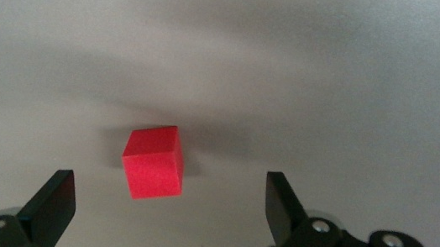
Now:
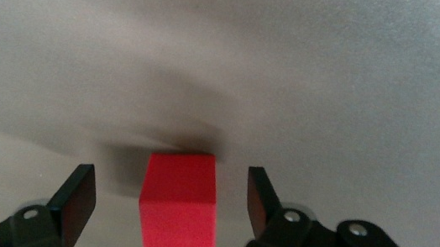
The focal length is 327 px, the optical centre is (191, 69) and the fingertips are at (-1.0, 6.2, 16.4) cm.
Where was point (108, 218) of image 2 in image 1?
[102, 187]
